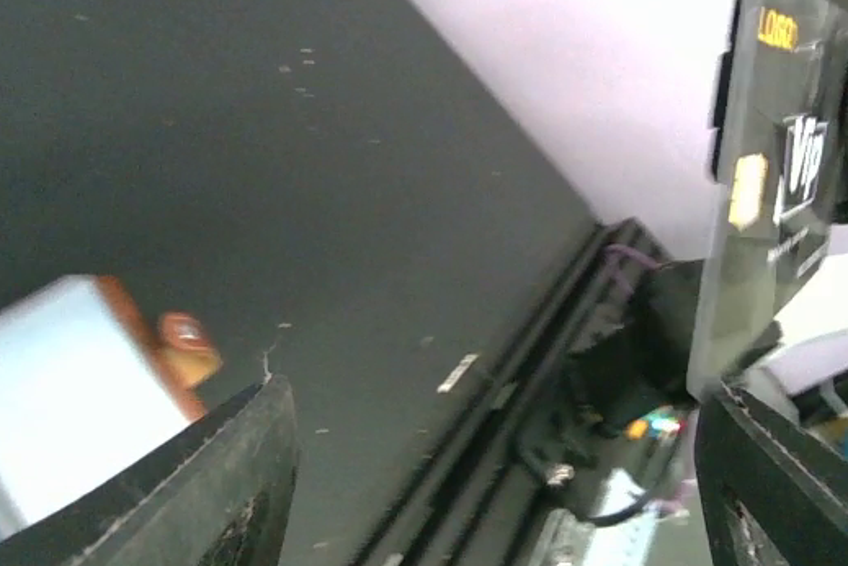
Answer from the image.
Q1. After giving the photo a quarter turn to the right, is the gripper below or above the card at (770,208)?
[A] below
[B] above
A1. B

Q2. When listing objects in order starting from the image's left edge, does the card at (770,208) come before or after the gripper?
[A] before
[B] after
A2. B

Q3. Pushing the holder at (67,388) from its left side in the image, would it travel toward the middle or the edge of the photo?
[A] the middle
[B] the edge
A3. A

